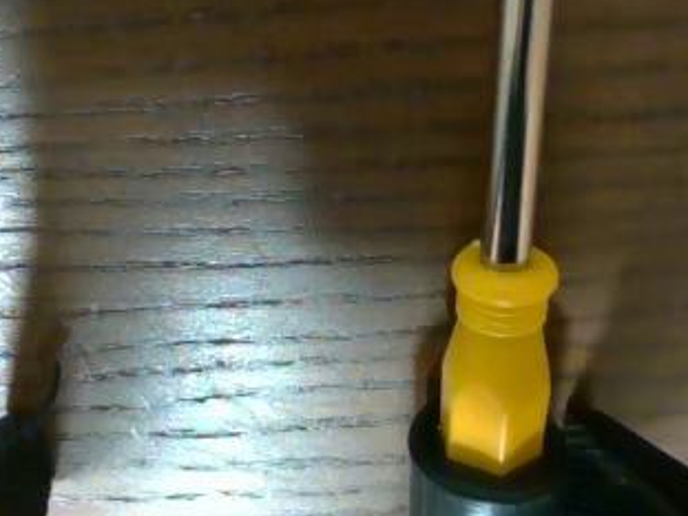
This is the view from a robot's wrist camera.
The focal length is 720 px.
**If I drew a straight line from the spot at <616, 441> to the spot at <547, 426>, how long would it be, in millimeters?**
9 mm

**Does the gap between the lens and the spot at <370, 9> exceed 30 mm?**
yep

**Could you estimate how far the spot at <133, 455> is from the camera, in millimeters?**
98 mm

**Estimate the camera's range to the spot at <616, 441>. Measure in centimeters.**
8.8 cm

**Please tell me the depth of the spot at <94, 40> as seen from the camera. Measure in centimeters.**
6.9 cm

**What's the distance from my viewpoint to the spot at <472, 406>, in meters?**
0.079 m

